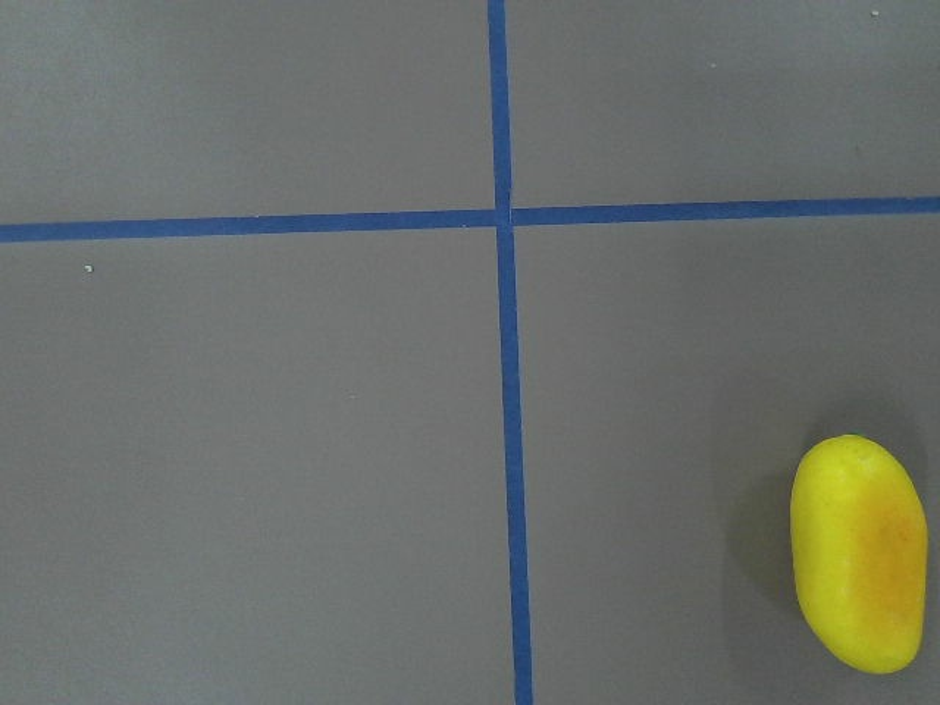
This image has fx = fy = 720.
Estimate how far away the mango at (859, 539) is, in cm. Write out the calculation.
Physical size ≈ 11.8 cm
Endpoints: (859, 435), (859, 670)
Size in pixels = 670 - 435 = 235 px
Distance from the camera = focal length × physical size / size in pixels = 720 × 11.8 / 235 = 36.2 cm
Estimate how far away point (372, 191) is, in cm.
39.0
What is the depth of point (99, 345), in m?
0.382
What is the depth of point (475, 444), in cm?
38.7
